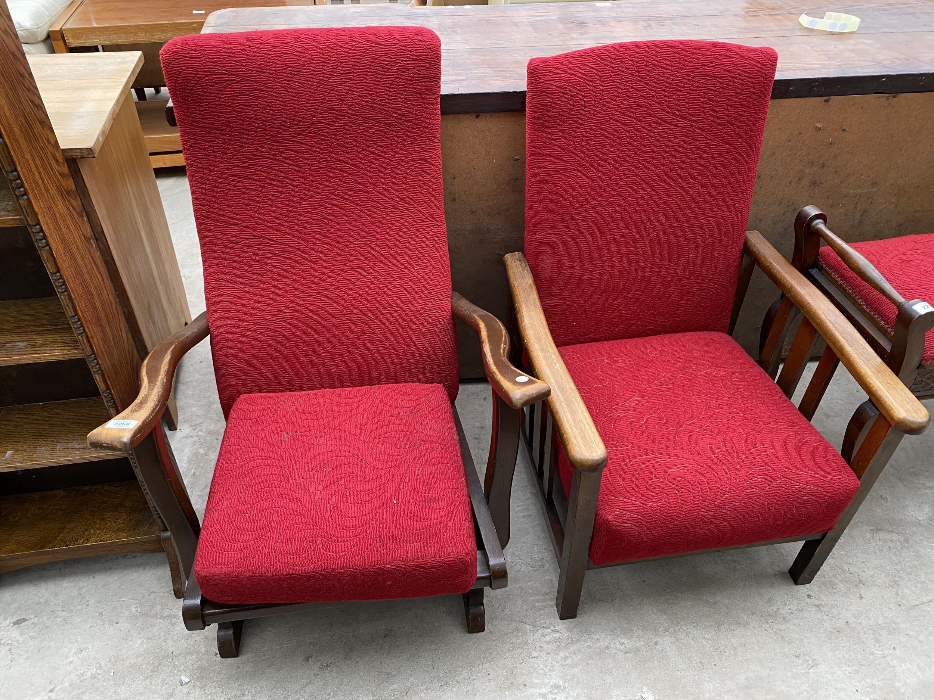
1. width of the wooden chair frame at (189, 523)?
Probably around 0.67 m.
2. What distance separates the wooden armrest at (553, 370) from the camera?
1.43 m from the camera.
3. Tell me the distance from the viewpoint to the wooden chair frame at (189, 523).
1.47 m, roughly.
